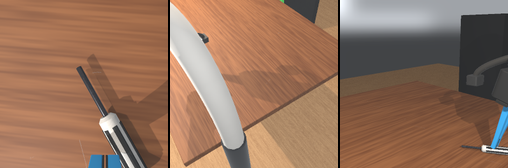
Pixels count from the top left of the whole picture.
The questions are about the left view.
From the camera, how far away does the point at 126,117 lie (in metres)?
0.15

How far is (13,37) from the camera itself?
170 mm

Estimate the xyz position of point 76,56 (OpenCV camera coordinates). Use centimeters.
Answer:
(-0.6, -2.5, 16.0)

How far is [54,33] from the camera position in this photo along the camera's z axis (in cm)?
16.3

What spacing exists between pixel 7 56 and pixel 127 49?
0.364 ft

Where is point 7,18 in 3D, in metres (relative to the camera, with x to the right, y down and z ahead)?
(-0.070, -0.060, 0.170)

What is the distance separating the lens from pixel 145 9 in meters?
0.15

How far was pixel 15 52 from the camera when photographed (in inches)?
6.69

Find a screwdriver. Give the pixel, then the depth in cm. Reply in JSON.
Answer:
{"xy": [115, 131], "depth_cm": 13.8}

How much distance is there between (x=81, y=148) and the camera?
161 millimetres

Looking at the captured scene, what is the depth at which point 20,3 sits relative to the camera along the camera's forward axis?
0.550ft

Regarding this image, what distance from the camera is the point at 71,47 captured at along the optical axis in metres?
0.16
